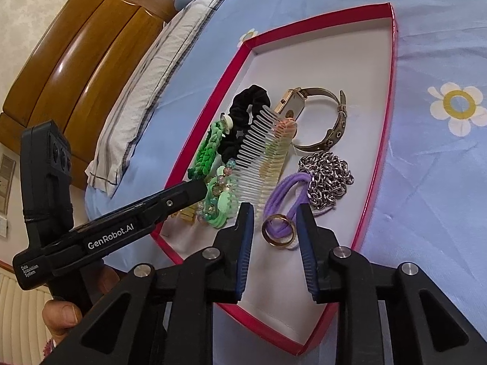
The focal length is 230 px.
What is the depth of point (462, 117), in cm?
11.3
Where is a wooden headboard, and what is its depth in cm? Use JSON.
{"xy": [115, 36], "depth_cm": 72.5}
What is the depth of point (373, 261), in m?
0.114
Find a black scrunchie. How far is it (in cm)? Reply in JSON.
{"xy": [256, 97], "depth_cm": 22.6}
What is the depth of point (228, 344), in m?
0.133
